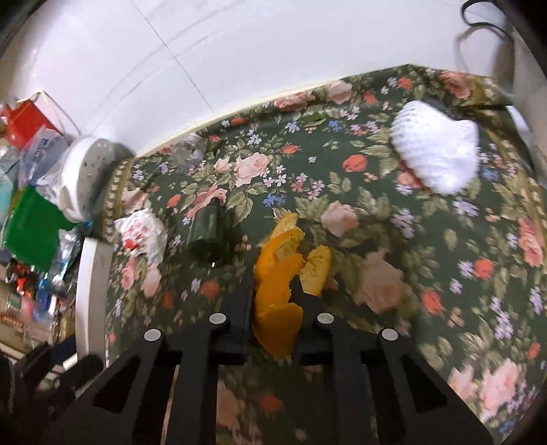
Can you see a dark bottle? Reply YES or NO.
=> YES
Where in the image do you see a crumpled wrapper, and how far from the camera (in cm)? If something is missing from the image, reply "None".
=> (142, 233), 20.9 cm
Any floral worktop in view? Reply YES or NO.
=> YES
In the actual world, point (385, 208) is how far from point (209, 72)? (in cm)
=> 27.6 cm
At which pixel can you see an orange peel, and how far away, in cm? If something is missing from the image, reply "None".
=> (279, 291), 9.1 cm
